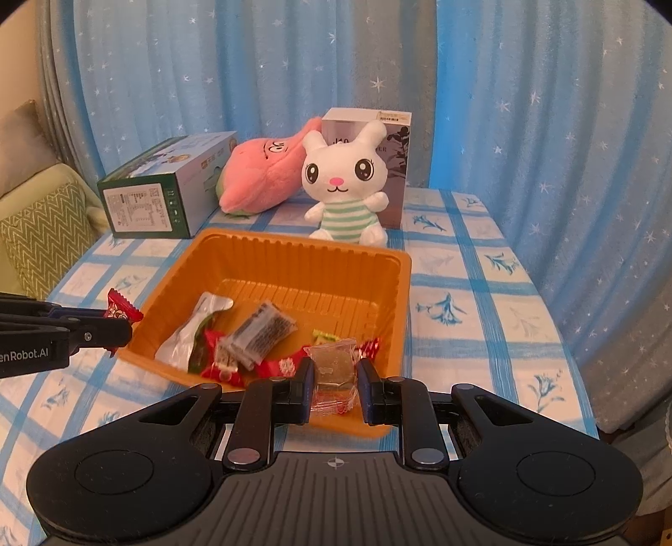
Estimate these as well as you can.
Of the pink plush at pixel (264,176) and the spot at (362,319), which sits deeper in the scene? The pink plush at pixel (264,176).
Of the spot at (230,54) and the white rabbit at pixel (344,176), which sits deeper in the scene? The spot at (230,54).
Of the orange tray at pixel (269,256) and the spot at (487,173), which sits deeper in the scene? The spot at (487,173).
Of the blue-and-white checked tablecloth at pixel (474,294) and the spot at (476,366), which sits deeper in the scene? The blue-and-white checked tablecloth at pixel (474,294).
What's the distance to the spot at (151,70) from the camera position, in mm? 676 millimeters.
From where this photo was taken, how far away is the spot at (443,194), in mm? 639 millimeters.
